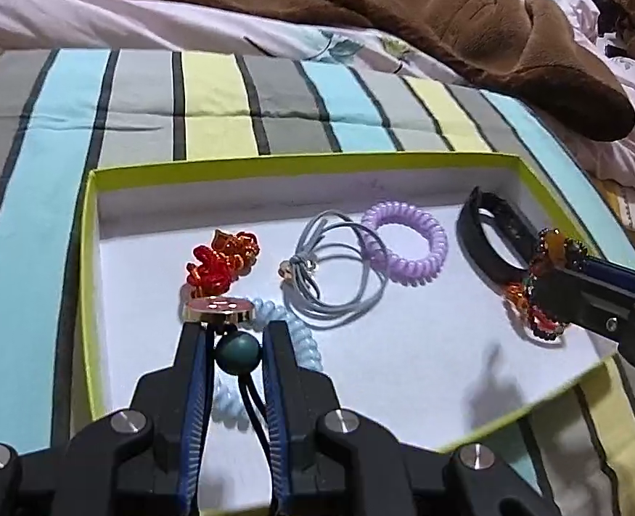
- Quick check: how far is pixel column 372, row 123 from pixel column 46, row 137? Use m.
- Estimated: 0.229 metres.
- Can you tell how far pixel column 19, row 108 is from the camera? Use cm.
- 23.3 centimetres.
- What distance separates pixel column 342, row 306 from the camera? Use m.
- Looks like 0.207 metres.
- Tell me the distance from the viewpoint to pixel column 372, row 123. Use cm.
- 32.3 centimetres or so.
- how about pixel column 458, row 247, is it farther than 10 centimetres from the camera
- yep
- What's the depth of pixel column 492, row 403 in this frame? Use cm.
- Pixel column 492, row 403 sits about 19.9 centimetres away.
